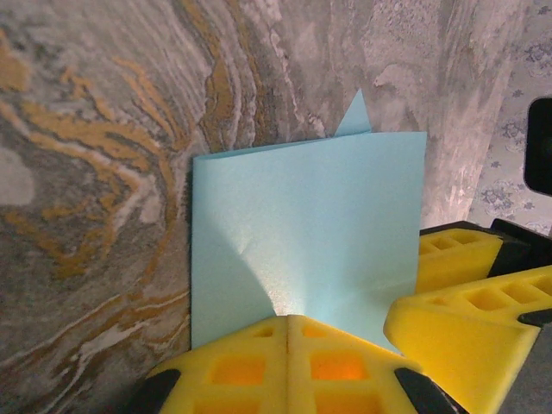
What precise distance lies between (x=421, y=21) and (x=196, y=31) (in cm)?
11.0

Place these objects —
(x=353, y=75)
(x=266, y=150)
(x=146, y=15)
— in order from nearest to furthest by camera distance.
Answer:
(x=146, y=15) < (x=266, y=150) < (x=353, y=75)

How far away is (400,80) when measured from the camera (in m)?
0.127

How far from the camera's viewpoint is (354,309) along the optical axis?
0.116 meters

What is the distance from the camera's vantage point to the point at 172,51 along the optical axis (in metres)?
0.049

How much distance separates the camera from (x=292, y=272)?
89 millimetres

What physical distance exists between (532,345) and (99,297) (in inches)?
4.30

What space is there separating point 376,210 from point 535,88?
0.575 metres

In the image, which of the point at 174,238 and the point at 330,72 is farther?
the point at 330,72

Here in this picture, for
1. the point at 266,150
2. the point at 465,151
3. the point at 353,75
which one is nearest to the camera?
the point at 266,150

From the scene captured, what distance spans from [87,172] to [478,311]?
0.356ft

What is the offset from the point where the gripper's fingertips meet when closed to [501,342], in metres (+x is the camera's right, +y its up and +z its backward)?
(0.061, -0.003, -0.002)

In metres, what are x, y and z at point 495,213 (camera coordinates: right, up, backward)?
(0.383, -0.011, -0.596)

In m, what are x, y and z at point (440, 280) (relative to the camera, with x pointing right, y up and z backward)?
(0.065, -0.030, -0.137)

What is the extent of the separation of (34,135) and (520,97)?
663 millimetres

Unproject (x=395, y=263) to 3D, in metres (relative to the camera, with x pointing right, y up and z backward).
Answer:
(0.042, -0.020, -0.123)

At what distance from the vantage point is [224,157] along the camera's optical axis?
0.062m

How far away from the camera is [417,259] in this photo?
130mm

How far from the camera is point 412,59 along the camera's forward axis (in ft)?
0.430

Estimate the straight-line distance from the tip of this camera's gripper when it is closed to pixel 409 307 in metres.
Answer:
0.043

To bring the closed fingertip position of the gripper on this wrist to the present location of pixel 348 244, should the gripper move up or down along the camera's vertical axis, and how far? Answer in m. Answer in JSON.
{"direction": "up", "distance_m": 0.023}

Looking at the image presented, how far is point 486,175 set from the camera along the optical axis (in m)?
0.589

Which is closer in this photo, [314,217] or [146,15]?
[146,15]

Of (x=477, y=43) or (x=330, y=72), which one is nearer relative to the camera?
(x=330, y=72)

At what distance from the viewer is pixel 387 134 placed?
11.0 centimetres

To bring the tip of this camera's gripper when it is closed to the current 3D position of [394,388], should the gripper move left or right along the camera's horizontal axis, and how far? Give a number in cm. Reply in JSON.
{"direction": "right", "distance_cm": 1.8}

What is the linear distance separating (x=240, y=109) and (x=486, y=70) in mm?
299
